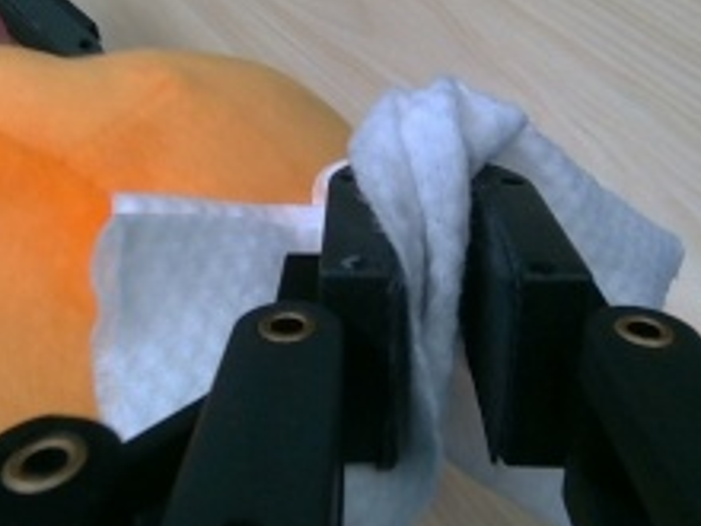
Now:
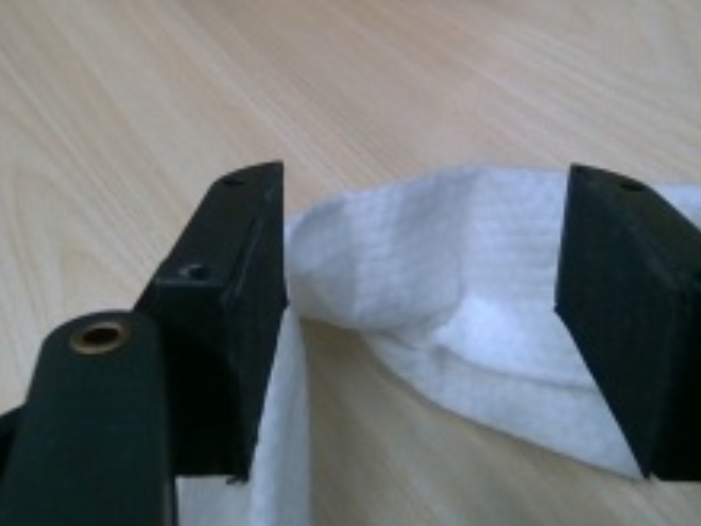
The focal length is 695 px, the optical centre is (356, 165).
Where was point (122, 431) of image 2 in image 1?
on the gripper
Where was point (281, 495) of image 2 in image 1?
out of view
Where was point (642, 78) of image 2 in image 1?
hidden
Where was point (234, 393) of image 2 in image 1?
on the gripper
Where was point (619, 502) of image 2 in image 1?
out of view
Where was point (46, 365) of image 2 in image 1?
on the gripper
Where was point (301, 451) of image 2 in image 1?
out of view
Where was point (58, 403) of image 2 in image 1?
on the gripper
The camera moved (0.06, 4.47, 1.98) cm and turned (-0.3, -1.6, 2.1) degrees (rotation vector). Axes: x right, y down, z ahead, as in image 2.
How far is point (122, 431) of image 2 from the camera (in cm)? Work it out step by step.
Same point in image 1: it moves with the camera, so can't triangulate
Depth ≈ 5.5 cm
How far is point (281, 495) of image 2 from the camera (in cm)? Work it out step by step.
Same point in image 1: out of view, so can't triangulate
Depth ≈ 11.0 cm
